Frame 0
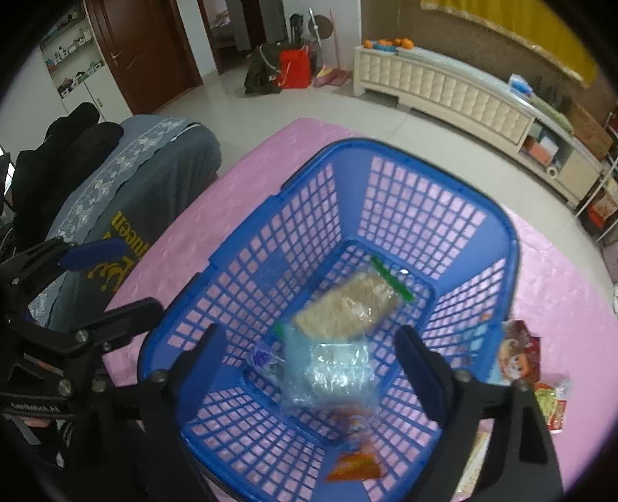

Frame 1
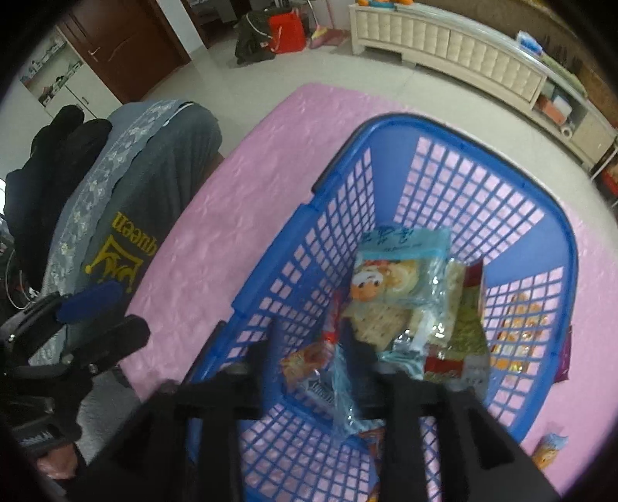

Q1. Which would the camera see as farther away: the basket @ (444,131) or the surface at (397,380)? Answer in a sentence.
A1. The basket @ (444,131) is the farther one.

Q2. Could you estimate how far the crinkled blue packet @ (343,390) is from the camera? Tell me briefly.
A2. Depth: 16.0 cm.

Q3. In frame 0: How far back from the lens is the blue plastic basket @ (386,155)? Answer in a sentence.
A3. The depth is 18.1 cm.

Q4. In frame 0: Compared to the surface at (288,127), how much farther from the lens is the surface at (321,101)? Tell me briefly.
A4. 88.7 cm farther.

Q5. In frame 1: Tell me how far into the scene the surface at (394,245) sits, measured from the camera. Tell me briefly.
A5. Somewhere near 18.6 cm.

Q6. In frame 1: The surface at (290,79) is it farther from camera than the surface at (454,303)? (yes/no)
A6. yes

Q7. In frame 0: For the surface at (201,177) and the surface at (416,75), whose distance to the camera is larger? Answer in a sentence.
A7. The surface at (416,75), it's more distant.

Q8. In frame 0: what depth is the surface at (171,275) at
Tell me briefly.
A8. Maybe 28.8 cm.

